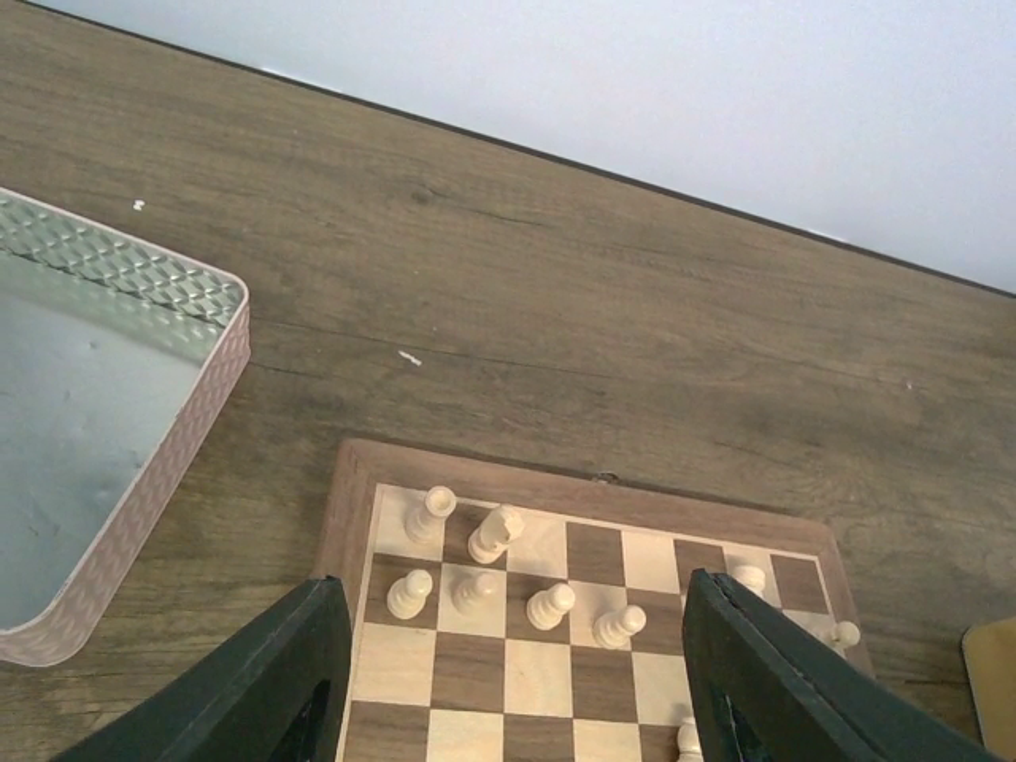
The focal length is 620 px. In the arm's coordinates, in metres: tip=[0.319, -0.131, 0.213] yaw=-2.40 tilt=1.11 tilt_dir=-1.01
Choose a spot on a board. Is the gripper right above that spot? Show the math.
Board: at (450, 686)
Spot straight below the gripper: (358, 750)
Error right in the picture ≈ 0.034 m
Error up in the picture ≈ 0.024 m
Picture right, in the arm's axes = (cos(yaw), sin(yaw)) = (cos(-2.40), sin(-2.40)) = (-0.737, -0.675)
Picture up, in the arm's axes = (-sin(yaw), cos(yaw)) = (0.675, -0.737)
Move = error right · picture right + error up · picture up = 0.034 · (-0.737, -0.675) + 0.024 · (0.675, -0.737) = (-0.009, -0.041) m
Goal = tip + move = (0.319, -0.131) + (-0.009, -0.041) = (0.310, -0.172) m
Length of the move = √((-0.009)² + (-0.041)²) = 0.042 m
Lined up (within 0.02 m)? 0.042 ≥ 0.02, so no
